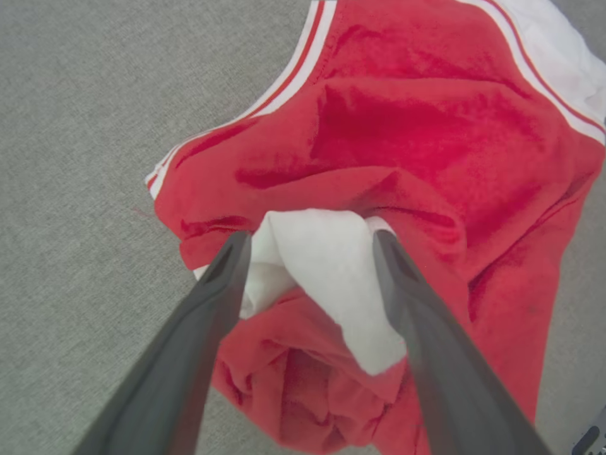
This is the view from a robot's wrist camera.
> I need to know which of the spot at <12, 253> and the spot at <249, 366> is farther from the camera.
The spot at <12, 253>.
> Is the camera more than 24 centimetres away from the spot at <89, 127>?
No.
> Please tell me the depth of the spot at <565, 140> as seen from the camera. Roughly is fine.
17 centimetres.
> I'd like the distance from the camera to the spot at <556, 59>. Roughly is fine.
18 centimetres.
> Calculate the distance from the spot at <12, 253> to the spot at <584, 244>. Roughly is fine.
35 centimetres.
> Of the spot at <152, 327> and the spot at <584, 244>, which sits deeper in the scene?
The spot at <584, 244>.
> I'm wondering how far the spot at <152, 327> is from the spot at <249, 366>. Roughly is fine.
6 centimetres.
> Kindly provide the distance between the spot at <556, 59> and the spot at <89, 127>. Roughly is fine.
28 centimetres.
